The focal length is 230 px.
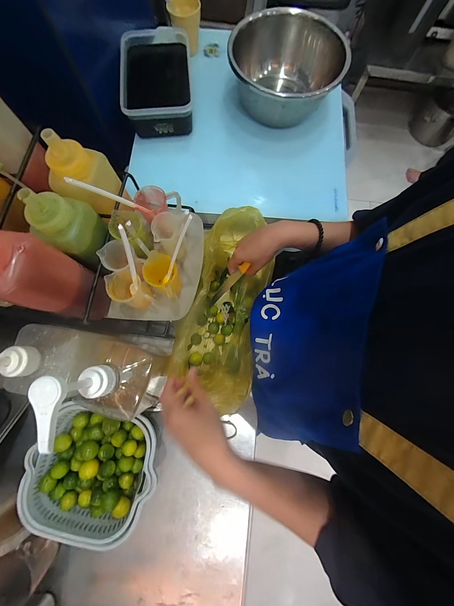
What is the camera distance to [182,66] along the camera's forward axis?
0.588 m

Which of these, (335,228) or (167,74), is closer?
(335,228)

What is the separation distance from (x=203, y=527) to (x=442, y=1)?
6.878 feet

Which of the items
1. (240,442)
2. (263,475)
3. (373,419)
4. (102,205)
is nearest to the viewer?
(373,419)

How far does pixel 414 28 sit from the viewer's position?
42.14 inches

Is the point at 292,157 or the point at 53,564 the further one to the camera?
the point at 292,157

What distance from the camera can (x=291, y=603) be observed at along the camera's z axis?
3.535 ft

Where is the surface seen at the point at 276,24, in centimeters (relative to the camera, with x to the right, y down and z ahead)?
(11.5, -64.8, 53.9)

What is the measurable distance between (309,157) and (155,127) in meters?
0.381

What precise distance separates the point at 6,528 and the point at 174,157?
30.62 inches

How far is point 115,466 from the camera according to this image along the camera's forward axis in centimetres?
40.1

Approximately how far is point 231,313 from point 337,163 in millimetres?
458

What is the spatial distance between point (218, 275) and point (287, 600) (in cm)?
158.5

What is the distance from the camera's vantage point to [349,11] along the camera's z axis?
1165 millimetres

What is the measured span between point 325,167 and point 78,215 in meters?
0.568

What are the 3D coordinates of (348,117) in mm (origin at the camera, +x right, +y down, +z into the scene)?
(348, -528, 660)

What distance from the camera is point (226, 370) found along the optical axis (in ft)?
1.475

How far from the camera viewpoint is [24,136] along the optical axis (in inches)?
12.84

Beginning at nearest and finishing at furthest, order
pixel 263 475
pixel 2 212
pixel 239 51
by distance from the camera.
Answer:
1. pixel 263 475
2. pixel 2 212
3. pixel 239 51

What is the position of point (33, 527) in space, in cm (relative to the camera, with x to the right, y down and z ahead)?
(-31.1, 36.0, 37.1)

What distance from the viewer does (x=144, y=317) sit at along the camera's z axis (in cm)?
42.8

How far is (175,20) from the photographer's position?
56.1cm

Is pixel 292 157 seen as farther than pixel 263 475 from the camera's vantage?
Yes
